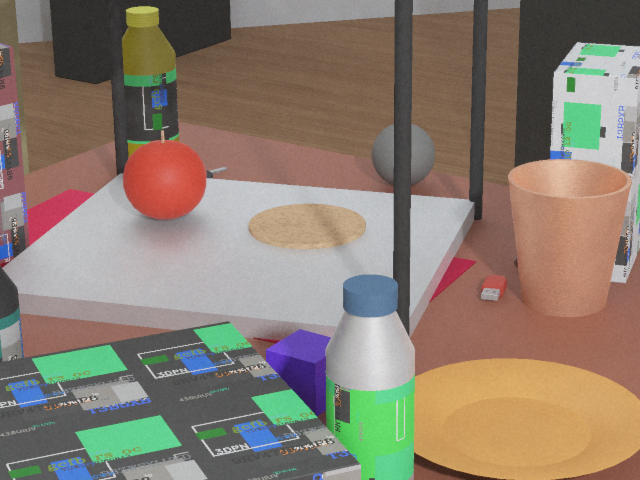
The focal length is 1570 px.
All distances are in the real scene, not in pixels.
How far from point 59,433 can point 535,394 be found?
0.31 meters

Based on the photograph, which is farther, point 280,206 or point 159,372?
point 280,206

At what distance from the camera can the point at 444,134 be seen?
357.4 cm

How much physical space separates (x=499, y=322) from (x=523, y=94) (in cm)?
171.3

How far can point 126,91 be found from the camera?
146.3 centimetres

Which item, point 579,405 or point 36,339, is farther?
point 36,339

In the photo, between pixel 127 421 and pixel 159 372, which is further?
pixel 159 372

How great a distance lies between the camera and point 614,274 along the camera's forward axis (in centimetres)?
118.4

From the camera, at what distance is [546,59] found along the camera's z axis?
273.9 centimetres

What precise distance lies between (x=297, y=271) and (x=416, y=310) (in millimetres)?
108

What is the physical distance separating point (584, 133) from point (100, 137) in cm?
253.2

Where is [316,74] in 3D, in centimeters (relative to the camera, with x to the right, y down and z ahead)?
(-0.9, -43.1, 408.0)

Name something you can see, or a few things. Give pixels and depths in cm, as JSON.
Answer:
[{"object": "plate", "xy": [523, 419], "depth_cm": 97.2}, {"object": "ball", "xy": [418, 154], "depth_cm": 136.8}]

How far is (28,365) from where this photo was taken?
94.5cm

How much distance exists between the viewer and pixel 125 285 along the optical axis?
1150 mm

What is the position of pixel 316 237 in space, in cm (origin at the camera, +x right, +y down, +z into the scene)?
(-0.3, -0.2, 122.7)

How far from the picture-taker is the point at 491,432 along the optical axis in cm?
95.6

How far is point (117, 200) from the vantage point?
1.33 m
